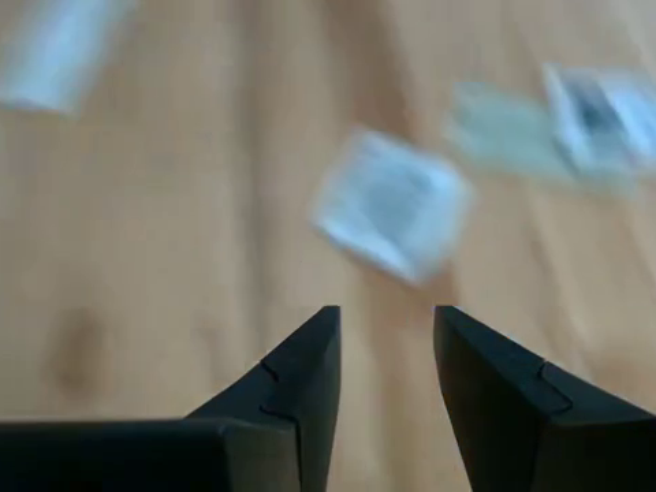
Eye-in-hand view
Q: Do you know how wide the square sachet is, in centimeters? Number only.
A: 6.5
